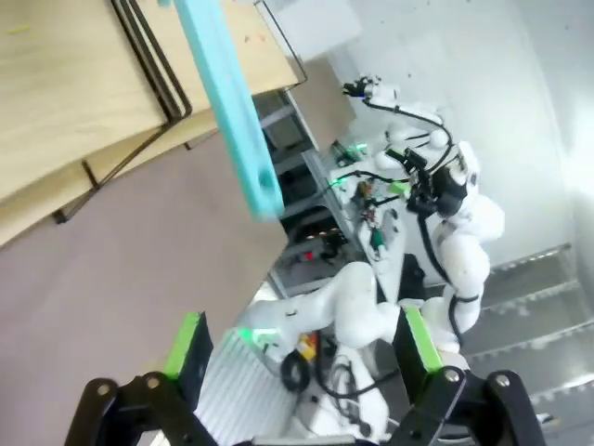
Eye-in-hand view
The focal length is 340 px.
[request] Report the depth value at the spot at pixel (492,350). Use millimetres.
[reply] about 2630 mm
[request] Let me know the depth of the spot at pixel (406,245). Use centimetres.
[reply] about 336.3 cm
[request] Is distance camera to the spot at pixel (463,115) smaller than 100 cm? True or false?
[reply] false
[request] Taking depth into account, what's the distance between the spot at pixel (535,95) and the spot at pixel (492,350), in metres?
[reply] about 2.416 m
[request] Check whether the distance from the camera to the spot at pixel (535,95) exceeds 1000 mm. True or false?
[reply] true
